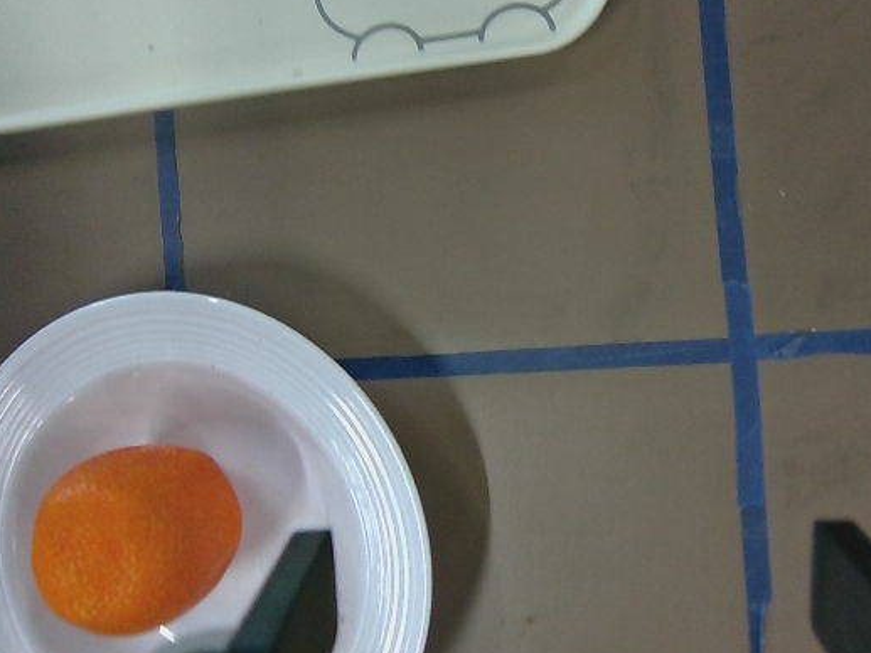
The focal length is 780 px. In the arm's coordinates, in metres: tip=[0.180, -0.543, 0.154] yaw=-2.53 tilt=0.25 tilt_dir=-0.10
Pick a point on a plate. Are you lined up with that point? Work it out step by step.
Plate: at (194, 371)
Where the gripper would land: (619, 417)
Gap right in the picture ≈ -0.175 m
Gap up in the picture ≈ 0.022 m
Picture right, in the arm's axes = (cos(yaw), sin(yaw)) = (cos(-2.53), sin(-2.53)) = (-0.819, -0.574)
Picture up, in the arm's axes = (-sin(yaw), cos(yaw)) = (0.574, -0.819)
Move = gap right × picture right + gap up × picture up = -0.175 × (-0.819, -0.574) + 0.022 × (0.574, -0.819) = (0.156, 0.082) m
Target = tip + move = (0.180, -0.543) + (0.156, 0.082) = (0.336, -0.461) m
Distance to move = √(0.156² + 0.082²) = 0.176 m
Lined up (within 0.02 m)? 0.176 ≥ 0.02, so no
